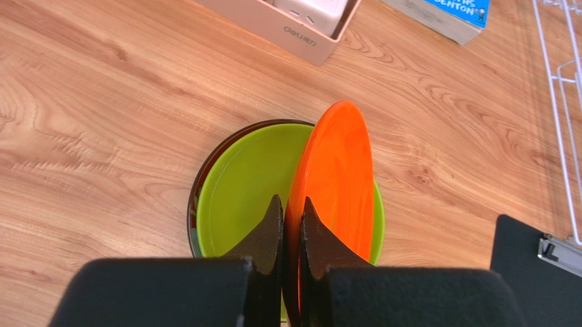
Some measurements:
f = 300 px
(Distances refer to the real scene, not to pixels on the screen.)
distance from the spot at pixel (454, 132) to the spot at pixel (495, 249) is roughly 0.130 m
The spot at pixel (554, 105) lies at roughly 0.373 m from the camera.
The z-distance from the camera to the spot at pixel (495, 249) is 0.307 m.
Along the camera's viewing axis, the spot at pixel (433, 95) is 0.327 m out.
The depth of the spot at pixel (469, 145) is 0.327 m.
The range from the camera to the spot at pixel (454, 132) is 0.324 m.
